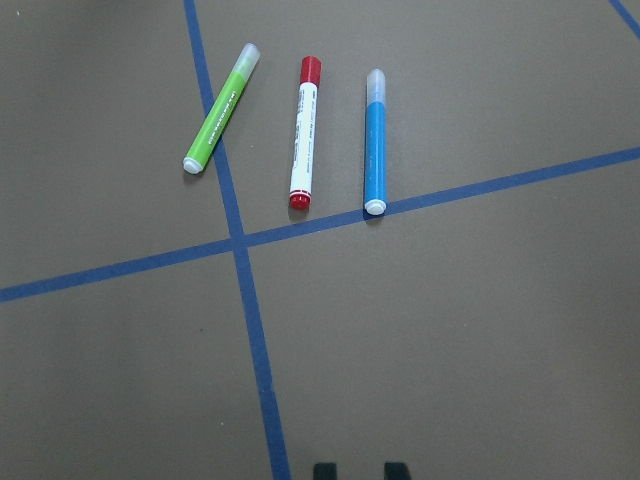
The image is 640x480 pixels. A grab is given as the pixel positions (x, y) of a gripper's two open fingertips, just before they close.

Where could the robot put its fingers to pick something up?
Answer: [[351, 140], [398, 142]]

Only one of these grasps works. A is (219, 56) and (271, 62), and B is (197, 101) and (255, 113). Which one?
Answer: B

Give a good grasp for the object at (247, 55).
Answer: [[204, 104], [245, 113]]

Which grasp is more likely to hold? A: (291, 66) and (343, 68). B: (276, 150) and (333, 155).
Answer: B

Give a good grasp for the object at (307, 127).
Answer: [[283, 130], [327, 131]]

